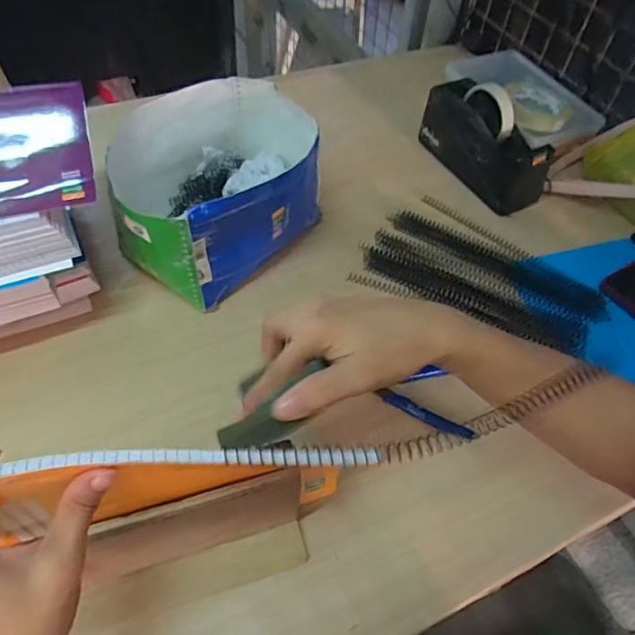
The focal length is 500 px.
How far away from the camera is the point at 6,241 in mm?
453

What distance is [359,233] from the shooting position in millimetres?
689

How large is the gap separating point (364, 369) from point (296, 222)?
373 millimetres

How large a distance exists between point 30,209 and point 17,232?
2.4 cm

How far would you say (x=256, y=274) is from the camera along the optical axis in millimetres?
641

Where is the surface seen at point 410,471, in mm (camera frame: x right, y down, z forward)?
(94, 156, 509)

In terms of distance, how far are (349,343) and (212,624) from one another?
284 mm

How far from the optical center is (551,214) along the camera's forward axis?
0.778 m

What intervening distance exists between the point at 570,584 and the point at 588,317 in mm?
986

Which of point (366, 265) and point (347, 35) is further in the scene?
point (347, 35)

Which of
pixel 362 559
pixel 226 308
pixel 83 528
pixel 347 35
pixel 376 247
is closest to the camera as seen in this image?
pixel 83 528

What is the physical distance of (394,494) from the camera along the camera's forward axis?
497mm

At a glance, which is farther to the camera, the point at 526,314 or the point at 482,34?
the point at 482,34

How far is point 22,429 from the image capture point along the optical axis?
0.540 meters

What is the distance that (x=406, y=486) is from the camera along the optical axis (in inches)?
19.75

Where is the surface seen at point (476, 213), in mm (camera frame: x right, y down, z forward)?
(243, -160, 765)

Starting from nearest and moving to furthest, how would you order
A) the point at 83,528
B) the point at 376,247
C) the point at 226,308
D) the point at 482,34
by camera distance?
the point at 83,528 < the point at 226,308 < the point at 376,247 < the point at 482,34

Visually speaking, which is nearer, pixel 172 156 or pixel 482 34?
pixel 172 156

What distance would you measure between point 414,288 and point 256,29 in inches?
80.40

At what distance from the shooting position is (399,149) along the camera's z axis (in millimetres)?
797

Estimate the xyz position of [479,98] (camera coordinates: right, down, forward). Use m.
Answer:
(0.237, -0.321, 0.732)

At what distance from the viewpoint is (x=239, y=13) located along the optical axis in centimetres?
244.0

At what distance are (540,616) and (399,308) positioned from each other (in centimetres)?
131.1
